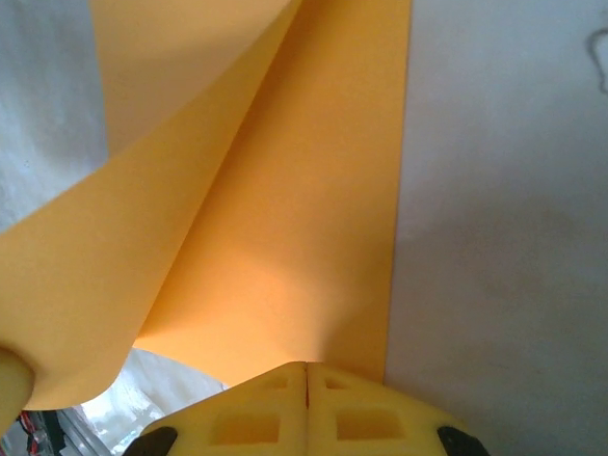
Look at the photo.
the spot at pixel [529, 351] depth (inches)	2.5
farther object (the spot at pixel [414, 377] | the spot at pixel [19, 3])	spot at pixel [19, 3]
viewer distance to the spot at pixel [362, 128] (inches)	2.8
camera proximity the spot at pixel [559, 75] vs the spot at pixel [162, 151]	spot at pixel [559, 75]
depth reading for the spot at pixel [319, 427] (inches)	2.5
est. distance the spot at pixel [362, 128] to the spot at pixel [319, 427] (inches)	2.0
